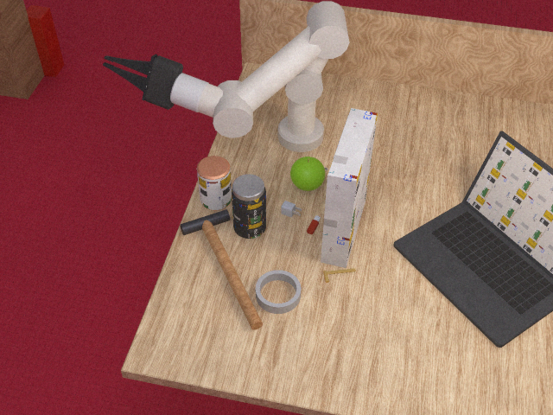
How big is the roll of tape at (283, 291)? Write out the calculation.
Real size ~ 9.0 cm
Edge pixels: (256, 291), (300, 291)
Size in pixels = 300 - 256 = 44 px
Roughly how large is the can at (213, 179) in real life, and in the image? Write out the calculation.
Real size ~ 12.3 cm
Edge pixels: (212, 155), (216, 209)
Size in pixels = sqrt((216 - 212)**2 + (209 - 155)**2) = 54 px
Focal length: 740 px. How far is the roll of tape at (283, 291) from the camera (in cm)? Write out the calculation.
Depth = focal length * real size / size in pixels = 740 * 9.0 / 44 = 151.4 cm
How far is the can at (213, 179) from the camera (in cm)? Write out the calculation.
Depth = focal length * real size / size in pixels = 740 * 12.3 / 54 = 168.6 cm
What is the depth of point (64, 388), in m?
2.104
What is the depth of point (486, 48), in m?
1.867
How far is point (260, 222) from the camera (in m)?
1.603
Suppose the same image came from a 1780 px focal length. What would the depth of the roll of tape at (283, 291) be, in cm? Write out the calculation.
Depth = focal length * real size / size in pixels = 1780 * 9.0 / 44 = 364.1 cm
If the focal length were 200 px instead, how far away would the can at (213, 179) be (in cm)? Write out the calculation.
Depth = focal length * real size / size in pixels = 200 * 12.3 / 54 = 45.6 cm
